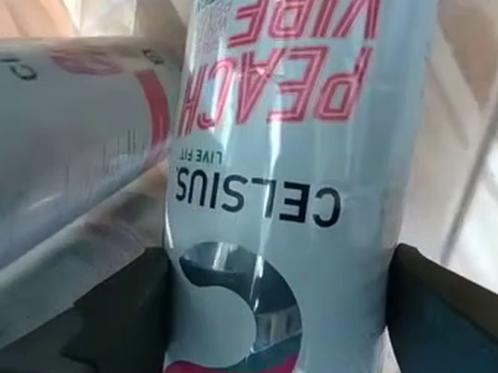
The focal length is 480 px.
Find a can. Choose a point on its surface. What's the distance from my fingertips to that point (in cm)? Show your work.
Where the fingertips would meet: pixel (285, 271), depth ~ 11.0 cm
Can: pixel (315, 9), depth ~ 8.3 cm
Ahead = object depth - fingertip depth = 8.3 - 11.0 = -2.7 cm
Right of the fingertips ~ 0.3 cm
Down from the fingertips ~ -5.0 cm
Distance = sqrt(ahead**2 + right**2 + down**2) = sqrt((-2.7)**2 + 0.3**2 + (-5.0)**2) = 5.7 cm
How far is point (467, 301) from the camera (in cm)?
7.7
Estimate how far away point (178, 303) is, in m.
0.091
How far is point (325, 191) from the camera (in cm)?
8.4
